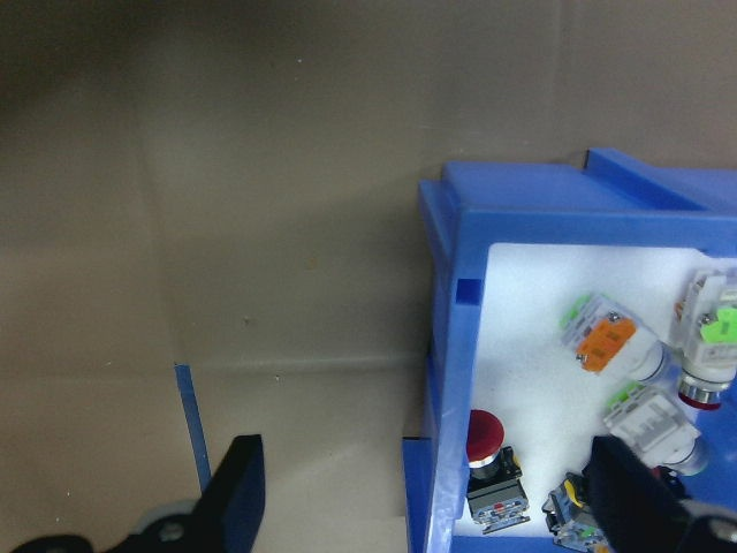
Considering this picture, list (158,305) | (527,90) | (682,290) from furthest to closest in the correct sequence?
(158,305)
(682,290)
(527,90)

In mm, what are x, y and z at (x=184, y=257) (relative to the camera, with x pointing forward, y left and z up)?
(317, 112, 12)

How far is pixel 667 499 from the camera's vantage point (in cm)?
10.9

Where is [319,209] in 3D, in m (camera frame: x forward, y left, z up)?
(0.306, 0.031, 0.039)

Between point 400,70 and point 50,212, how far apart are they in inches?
8.43

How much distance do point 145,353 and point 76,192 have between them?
0.107 metres

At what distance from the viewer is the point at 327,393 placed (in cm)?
35.4

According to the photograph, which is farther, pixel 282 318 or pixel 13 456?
pixel 13 456

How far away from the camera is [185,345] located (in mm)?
340

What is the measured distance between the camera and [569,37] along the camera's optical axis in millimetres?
271

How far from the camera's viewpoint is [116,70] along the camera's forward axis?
0.908ft

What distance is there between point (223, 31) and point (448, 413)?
21.6 cm

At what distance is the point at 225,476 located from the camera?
0.120m

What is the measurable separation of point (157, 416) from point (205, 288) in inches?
4.14

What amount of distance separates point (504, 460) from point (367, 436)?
0.303 ft

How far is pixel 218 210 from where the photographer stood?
0.306 m

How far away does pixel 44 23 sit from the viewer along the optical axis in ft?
0.879

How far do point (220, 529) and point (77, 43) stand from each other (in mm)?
266

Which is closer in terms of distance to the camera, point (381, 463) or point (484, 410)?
point (484, 410)

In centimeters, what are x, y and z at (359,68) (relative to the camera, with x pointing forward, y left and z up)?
(27.7, 0.7, 10.8)

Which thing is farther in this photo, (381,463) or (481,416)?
(381,463)

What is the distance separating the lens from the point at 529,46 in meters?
0.273

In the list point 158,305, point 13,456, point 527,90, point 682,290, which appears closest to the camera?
point 527,90
